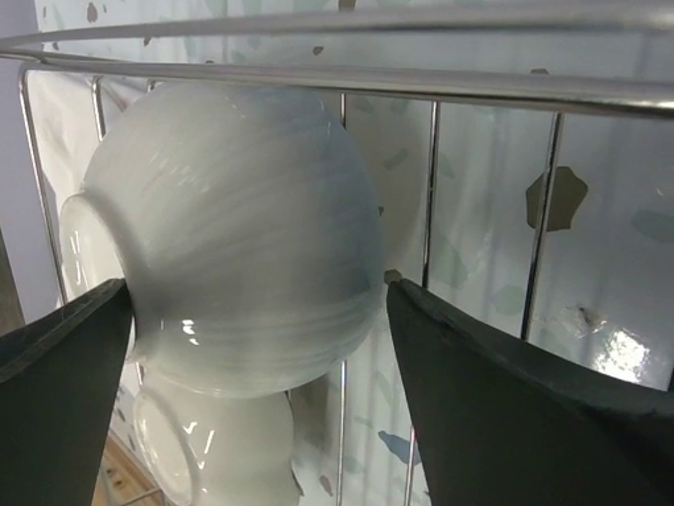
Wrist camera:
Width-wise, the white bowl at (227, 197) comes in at 0.100 m.
